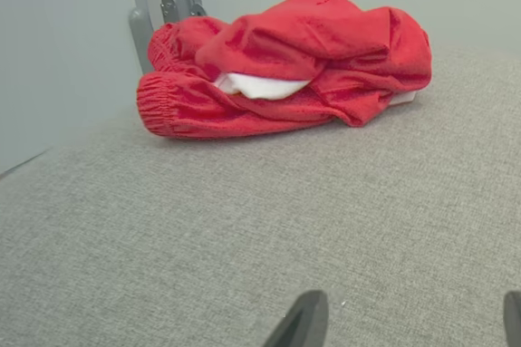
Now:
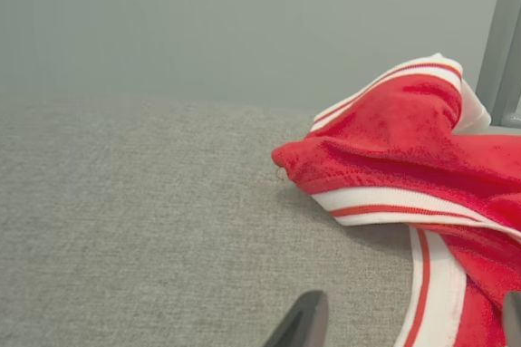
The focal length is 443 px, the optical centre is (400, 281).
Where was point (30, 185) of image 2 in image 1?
[489, 68]
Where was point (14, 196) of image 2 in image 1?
[485, 70]
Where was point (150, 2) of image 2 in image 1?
[484, 5]
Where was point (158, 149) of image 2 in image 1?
out of view
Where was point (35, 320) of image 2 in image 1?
out of view
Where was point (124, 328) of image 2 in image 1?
out of view
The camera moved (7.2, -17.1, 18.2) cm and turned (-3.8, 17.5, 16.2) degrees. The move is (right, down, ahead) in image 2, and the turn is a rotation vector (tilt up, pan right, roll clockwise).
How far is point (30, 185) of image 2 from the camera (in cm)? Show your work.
Match in image 1: (489, 68)
Lens distortion: too large to triangulate
Depth ~ 19.7 cm
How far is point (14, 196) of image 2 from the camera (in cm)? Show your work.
Match in image 1: (485, 70)
Lens distortion: too large to triangulate
Depth ~ 19.0 cm
